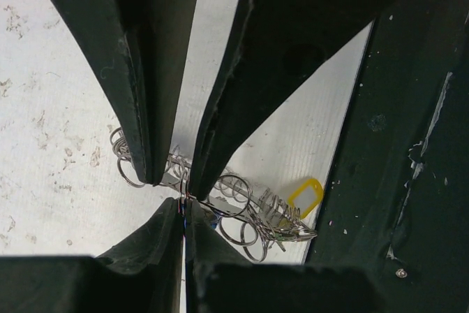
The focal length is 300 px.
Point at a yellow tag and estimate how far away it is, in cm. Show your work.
Pixel: (305, 198)
Opposite edges: (297, 207), (320, 184)
Size in the image = √((320 − 297)² + (207 − 184)²) = 33 px
True size ≈ 3.0 cm
Distance from the camera = focal length × true size / size in the image = 300 × 3.0 / 33 = 27.3 cm
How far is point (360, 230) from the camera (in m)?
0.268
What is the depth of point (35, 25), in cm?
31.8
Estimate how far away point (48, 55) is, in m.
0.319
